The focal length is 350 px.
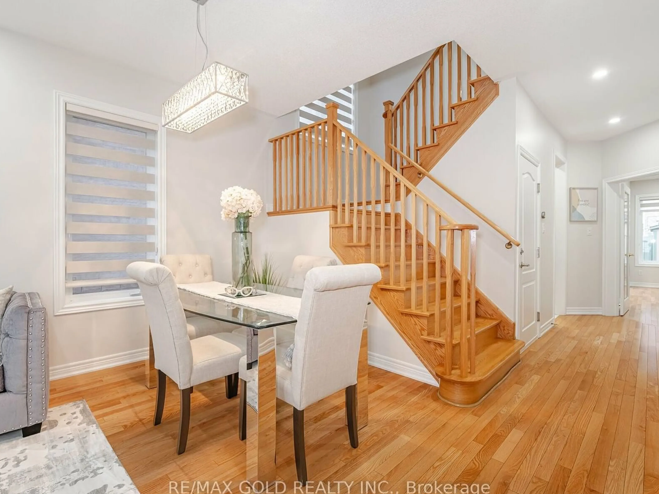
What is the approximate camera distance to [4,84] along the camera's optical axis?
2581mm

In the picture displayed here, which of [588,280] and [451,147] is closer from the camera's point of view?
[451,147]

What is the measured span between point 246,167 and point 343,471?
3.24 metres

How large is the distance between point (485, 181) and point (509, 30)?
4.11 ft

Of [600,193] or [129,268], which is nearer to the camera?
[129,268]

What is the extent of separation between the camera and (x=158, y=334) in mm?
1884

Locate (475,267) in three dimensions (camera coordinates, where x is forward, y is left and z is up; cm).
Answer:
(236, -98, -14)

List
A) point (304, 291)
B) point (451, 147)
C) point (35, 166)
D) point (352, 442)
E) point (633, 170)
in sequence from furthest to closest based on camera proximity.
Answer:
1. point (633, 170)
2. point (451, 147)
3. point (35, 166)
4. point (352, 442)
5. point (304, 291)

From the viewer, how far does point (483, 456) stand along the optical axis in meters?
1.79

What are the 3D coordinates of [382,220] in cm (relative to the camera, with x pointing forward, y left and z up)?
(280, -42, 21)

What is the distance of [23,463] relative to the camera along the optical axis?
1.71m

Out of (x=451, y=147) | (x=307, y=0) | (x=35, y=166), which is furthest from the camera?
(x=451, y=147)

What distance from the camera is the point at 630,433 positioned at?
2.02 meters

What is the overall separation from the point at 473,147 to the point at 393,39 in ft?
4.44

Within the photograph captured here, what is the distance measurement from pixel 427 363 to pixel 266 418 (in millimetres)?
1469

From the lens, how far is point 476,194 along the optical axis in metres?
3.44

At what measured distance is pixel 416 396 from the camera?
97.6 inches

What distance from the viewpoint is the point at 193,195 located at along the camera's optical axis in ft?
11.8

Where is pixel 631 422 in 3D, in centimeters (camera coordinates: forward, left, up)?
(214, -184, -107)

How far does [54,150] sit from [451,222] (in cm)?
306

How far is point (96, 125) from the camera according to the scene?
3.07 m

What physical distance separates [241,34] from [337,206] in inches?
62.0
